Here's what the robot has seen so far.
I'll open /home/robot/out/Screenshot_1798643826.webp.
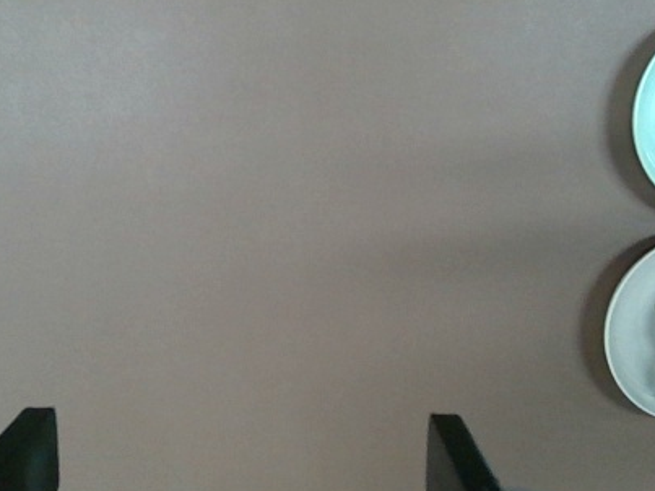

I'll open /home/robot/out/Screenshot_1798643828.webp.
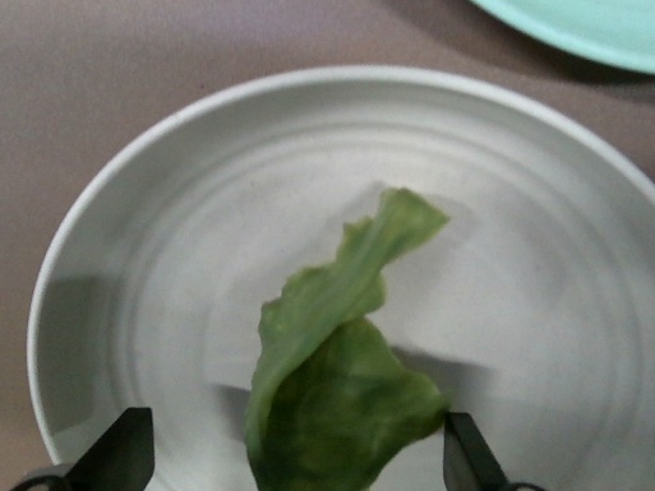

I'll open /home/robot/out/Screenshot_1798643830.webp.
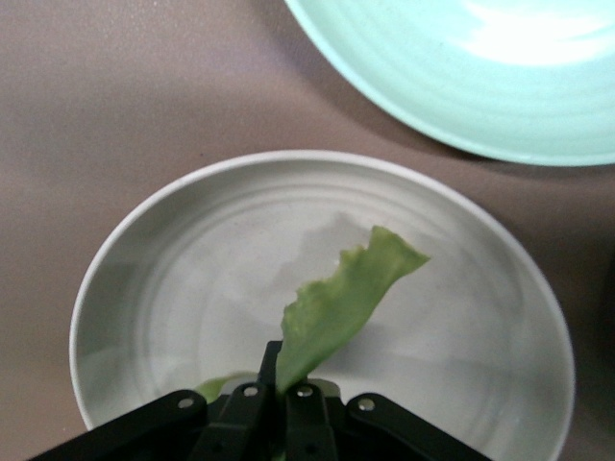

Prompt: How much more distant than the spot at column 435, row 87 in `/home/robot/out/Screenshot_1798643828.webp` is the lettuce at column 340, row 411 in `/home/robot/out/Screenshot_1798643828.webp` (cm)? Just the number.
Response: 2.6

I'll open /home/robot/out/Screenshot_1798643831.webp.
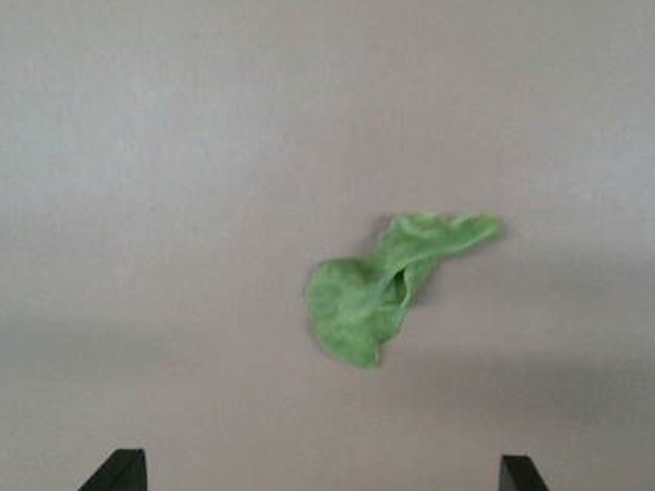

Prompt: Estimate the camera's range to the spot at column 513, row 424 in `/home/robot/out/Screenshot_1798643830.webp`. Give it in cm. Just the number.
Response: 15.1

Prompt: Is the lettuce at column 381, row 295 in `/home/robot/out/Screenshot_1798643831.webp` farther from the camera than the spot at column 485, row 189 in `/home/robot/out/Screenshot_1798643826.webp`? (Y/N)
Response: N

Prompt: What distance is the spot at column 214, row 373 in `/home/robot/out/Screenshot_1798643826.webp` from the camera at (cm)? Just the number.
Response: 64.2

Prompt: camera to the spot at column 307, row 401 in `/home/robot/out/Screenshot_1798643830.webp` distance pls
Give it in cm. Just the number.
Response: 11.3

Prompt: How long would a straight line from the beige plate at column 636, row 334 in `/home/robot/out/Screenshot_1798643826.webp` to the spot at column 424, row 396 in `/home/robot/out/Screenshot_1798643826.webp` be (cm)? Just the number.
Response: 22.0

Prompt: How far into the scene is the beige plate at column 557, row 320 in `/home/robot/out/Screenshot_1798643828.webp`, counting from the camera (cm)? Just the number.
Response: 14.1

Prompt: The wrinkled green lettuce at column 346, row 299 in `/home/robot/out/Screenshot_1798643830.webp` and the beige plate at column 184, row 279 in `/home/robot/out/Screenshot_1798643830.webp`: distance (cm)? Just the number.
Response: 6.9

